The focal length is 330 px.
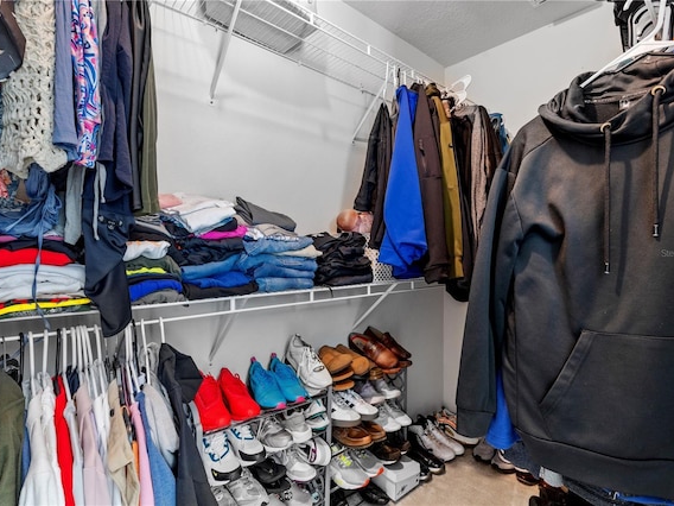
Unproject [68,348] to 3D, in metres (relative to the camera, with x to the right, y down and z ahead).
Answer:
(-0.84, 0.30, 0.98)

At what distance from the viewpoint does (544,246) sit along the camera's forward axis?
0.79m

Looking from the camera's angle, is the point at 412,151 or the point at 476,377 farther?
the point at 412,151

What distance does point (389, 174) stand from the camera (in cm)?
139

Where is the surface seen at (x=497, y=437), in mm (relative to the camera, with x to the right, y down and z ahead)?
(393, 453, 818)

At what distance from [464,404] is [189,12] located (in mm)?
1678

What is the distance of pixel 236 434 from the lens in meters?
1.17

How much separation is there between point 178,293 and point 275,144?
34.4 inches

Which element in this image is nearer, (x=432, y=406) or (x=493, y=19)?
(x=493, y=19)

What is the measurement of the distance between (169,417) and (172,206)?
0.64m

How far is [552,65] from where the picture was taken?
1.98 meters

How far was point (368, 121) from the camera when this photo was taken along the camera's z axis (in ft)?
6.30

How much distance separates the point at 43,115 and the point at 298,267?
0.86 m

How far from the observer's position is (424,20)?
1.93 meters

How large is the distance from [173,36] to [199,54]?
0.35 feet

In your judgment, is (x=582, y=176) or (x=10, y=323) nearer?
(x=582, y=176)

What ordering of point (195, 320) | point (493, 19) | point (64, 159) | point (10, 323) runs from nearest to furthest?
point (64, 159) < point (10, 323) < point (195, 320) < point (493, 19)

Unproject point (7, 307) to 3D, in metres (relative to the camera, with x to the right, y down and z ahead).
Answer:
(-0.77, 0.13, 0.73)

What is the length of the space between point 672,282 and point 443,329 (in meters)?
1.81

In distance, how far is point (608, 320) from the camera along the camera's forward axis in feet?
2.33

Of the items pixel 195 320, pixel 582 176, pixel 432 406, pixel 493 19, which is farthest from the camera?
pixel 432 406

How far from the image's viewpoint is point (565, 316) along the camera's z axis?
75 cm

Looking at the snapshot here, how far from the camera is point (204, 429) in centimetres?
107
